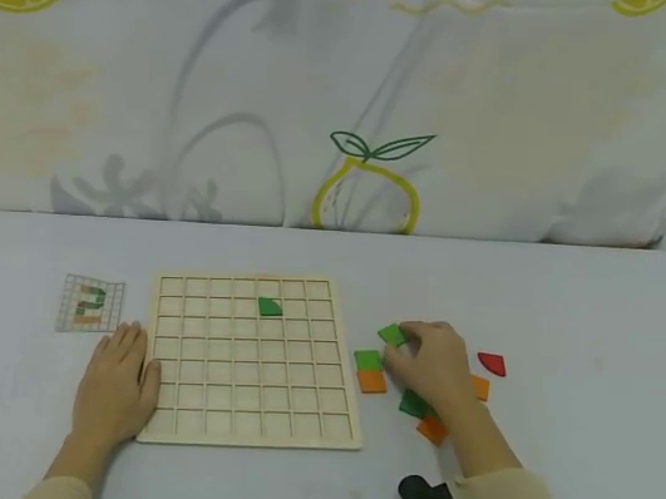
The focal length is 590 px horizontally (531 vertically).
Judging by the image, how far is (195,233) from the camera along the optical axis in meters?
0.739

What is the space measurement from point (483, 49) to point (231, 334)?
414 millimetres

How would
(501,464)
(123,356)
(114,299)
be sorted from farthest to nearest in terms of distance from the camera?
(114,299) → (123,356) → (501,464)

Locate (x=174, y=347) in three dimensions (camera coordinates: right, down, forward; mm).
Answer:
(-170, 118, 630)

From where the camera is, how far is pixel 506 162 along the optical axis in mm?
717

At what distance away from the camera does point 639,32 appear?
1.962 ft

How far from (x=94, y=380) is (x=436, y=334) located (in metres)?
0.338

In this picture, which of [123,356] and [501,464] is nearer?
[501,464]

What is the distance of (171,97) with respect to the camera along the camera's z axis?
1.998ft

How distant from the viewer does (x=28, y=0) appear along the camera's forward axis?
1.620 ft

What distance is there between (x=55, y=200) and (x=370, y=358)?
43.9 cm

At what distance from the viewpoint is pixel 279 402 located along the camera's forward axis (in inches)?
24.13

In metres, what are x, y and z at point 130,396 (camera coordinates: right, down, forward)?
(-0.191, 0.156, 0.554)

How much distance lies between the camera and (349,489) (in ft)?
1.886

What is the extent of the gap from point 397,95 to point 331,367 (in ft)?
1.065

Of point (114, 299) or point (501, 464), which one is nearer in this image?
point (501, 464)

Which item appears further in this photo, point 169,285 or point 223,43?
point 169,285

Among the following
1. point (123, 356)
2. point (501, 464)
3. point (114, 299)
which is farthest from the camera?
point (114, 299)

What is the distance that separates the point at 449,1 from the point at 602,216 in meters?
0.389

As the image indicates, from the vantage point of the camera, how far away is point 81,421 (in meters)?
0.531

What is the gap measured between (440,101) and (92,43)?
37.0 cm

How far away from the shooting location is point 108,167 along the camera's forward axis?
2.237ft

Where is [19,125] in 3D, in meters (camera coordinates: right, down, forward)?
(-0.360, -0.157, 0.617)
